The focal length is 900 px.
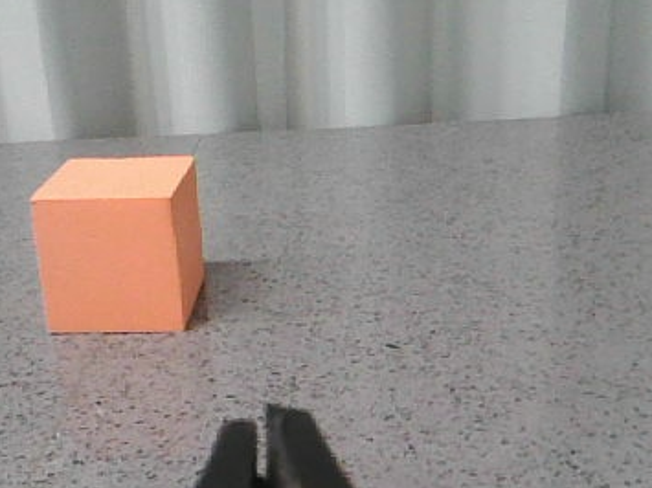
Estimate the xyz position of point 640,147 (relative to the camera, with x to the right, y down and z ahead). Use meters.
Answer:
(0.202, -0.063, 0.608)

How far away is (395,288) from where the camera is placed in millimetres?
415

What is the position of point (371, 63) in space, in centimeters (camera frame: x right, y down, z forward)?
(3.4, -13.6, 68.4)

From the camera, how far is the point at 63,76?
2.260 feet

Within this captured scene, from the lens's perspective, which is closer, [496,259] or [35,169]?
[496,259]

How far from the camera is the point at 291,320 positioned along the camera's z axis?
15.32 inches

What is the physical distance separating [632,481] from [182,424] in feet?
0.475

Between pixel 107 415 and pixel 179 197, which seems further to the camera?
pixel 179 197

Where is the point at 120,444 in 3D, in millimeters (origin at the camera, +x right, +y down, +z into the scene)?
(-70, 68, 304)

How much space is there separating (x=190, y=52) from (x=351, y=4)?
12.6 cm

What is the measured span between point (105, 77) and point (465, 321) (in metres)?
0.440

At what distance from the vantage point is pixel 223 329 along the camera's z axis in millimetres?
384

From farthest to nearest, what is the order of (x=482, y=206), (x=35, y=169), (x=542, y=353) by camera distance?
1. (x=35, y=169)
2. (x=482, y=206)
3. (x=542, y=353)

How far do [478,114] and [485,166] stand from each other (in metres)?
0.141

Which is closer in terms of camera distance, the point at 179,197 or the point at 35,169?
the point at 179,197

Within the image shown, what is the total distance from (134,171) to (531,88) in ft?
1.295

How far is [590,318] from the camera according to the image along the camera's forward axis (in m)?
0.381

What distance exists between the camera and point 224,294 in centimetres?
41.6

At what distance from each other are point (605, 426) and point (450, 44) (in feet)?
1.474

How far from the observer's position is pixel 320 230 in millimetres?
489

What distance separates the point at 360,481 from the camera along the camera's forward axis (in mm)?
282

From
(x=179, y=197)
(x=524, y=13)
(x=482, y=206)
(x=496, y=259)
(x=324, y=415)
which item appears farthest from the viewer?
(x=524, y=13)

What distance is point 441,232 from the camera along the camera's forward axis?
47.9 centimetres
